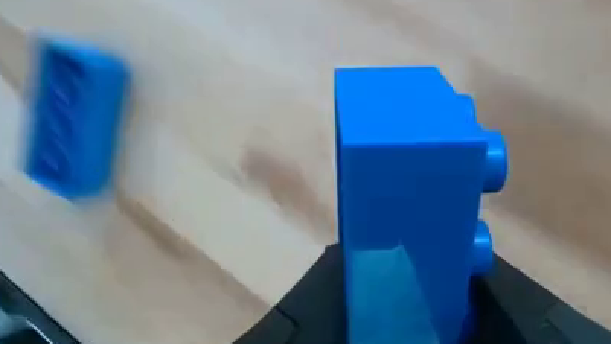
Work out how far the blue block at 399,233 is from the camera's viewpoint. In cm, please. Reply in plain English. The z-distance from the camera to the blue block at 399,233 is 7.4 centimetres.
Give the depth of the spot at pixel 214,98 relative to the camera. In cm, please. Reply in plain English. The camera is separated from the spot at pixel 214,98 by 21.3 centimetres.
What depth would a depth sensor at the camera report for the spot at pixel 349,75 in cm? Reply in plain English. From the viewpoint of this photo, the spot at pixel 349,75 is 9.4 centimetres away.
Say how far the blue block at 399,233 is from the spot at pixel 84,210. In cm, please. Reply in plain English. Measured point to point, the blue block at 399,233 and the spot at pixel 84,210 are 22.1 centimetres apart.
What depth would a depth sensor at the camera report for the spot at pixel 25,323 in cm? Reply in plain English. From the viewpoint of this photo, the spot at pixel 25,323 is 27.4 centimetres away.
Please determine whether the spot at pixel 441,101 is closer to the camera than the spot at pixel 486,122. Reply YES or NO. YES
